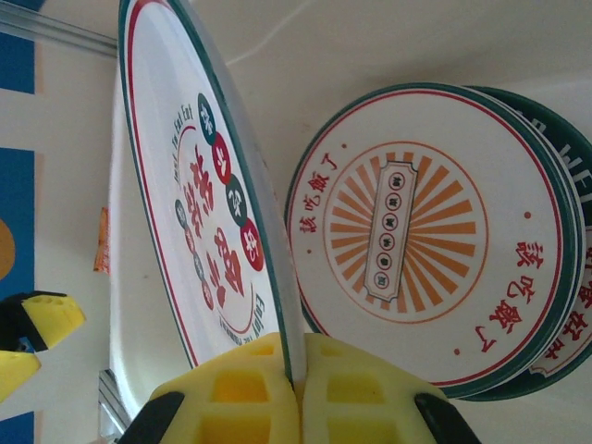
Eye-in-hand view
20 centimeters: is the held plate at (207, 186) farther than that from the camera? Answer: No
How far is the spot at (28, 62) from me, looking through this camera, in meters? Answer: 0.678
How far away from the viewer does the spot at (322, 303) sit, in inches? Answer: 10.3
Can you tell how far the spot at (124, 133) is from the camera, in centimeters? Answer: 22.0
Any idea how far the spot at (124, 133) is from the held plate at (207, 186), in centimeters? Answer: 12.8
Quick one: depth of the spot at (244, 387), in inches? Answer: 2.9
